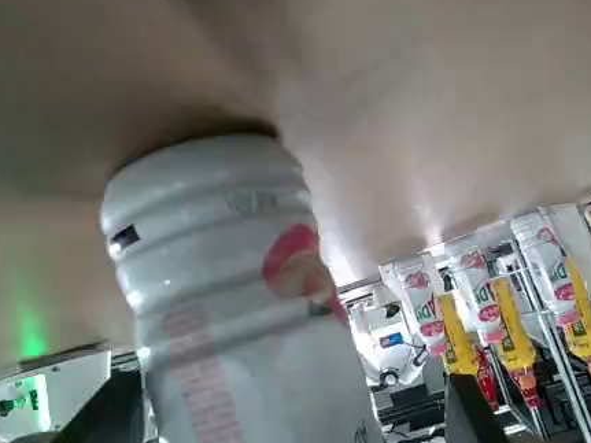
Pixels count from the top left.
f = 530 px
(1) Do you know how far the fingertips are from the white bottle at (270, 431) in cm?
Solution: 2.5 centimetres in a straight line.
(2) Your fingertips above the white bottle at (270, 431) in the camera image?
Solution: Yes.
